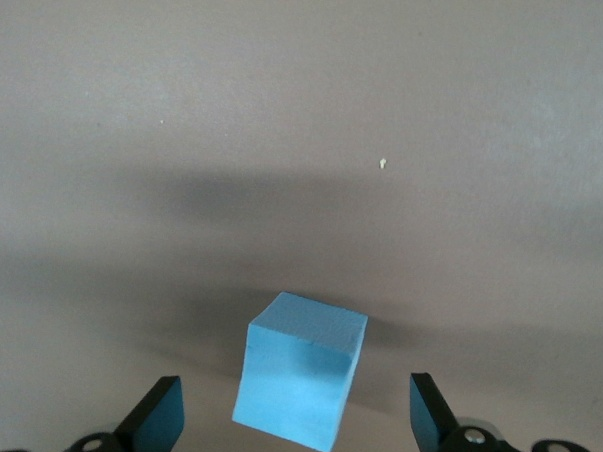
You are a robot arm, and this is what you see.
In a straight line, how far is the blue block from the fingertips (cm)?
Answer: 3.5
